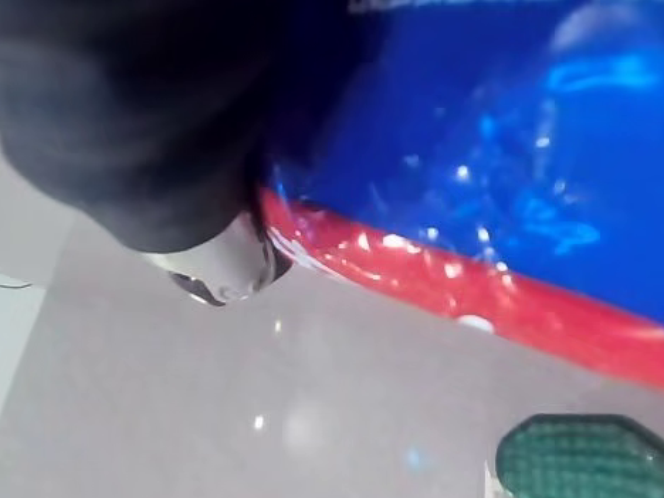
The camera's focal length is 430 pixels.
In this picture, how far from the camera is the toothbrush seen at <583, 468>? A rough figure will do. 0.08 meters
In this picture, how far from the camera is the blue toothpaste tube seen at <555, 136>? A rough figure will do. 0.06 meters
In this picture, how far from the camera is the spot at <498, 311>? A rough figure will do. 0.08 meters
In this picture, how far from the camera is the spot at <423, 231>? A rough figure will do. 0.08 meters
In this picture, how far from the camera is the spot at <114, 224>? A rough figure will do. 0.08 meters
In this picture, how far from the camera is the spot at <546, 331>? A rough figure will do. 0.07 meters
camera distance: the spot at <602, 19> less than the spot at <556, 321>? yes
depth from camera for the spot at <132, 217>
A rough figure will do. 0.08 meters
